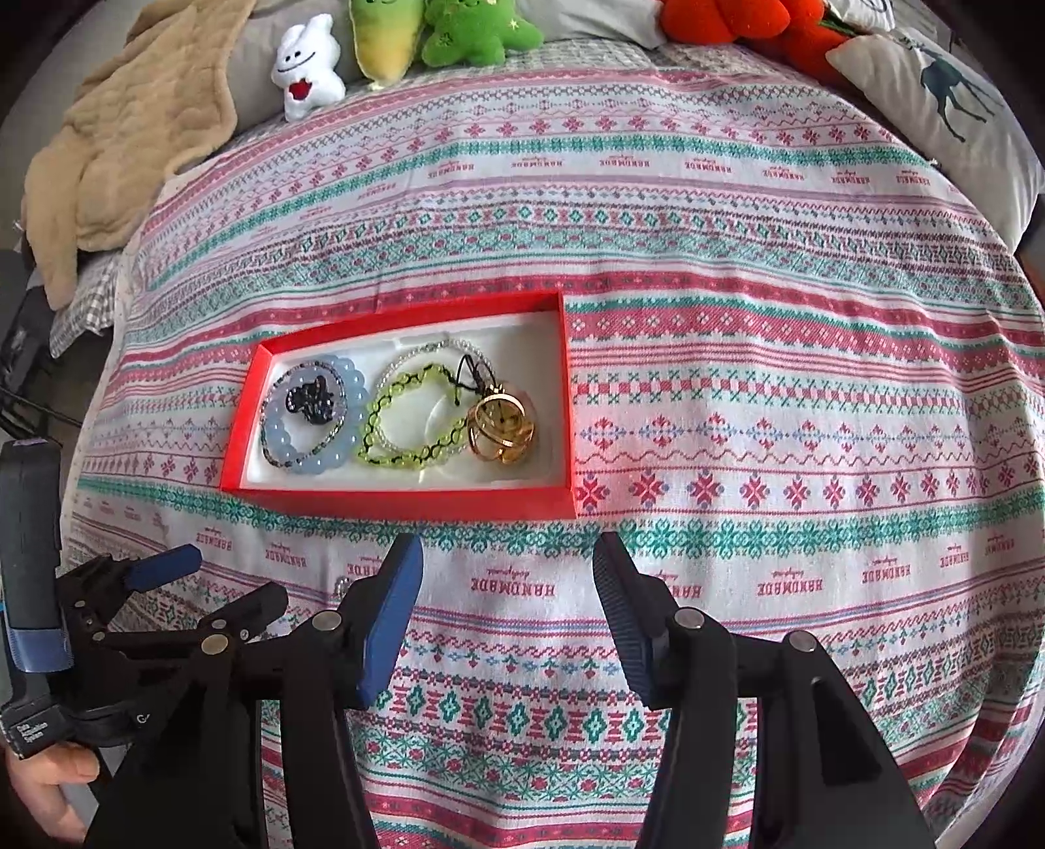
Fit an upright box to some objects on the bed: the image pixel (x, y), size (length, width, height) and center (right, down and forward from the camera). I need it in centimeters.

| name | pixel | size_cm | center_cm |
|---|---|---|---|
| red box | [556, 501] | [18.5, 10.5, 4.4] | [-7.0, -0.5, 19.1] |

